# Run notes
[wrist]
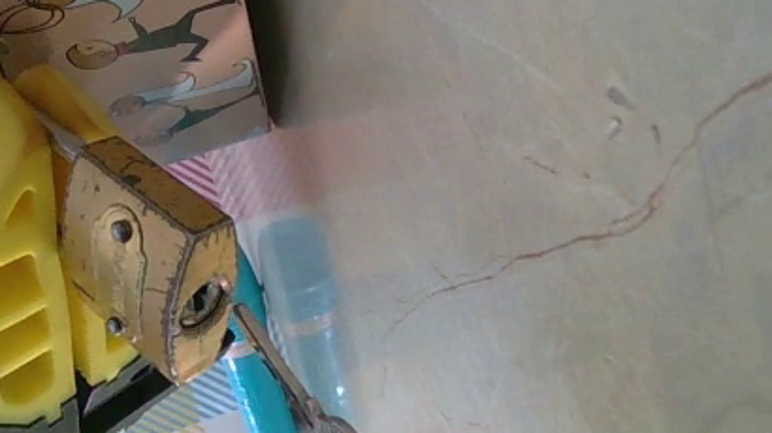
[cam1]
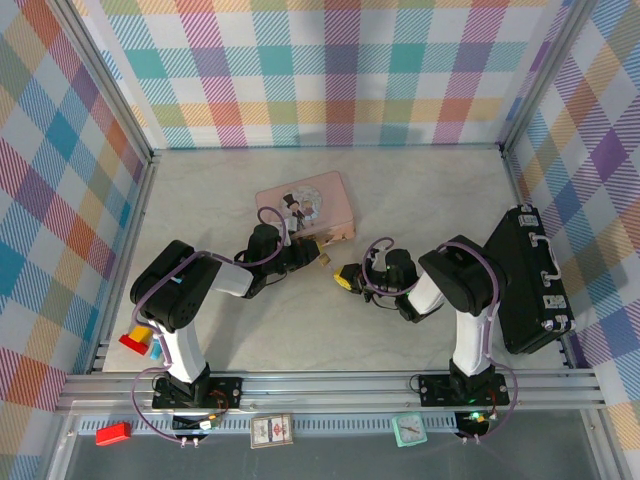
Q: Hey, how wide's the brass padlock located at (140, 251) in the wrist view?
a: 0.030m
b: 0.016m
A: a
